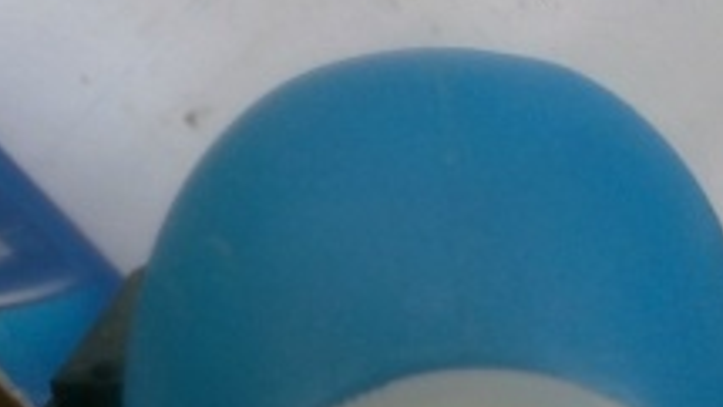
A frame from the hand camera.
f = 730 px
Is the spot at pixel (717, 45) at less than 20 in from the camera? yes
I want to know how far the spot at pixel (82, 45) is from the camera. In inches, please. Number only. 14.6
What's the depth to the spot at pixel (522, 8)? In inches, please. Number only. 15.0
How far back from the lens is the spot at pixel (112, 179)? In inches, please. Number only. 14.9
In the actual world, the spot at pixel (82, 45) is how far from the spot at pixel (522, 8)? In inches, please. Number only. 8.8
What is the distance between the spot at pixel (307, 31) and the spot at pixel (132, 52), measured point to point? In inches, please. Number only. 3.5
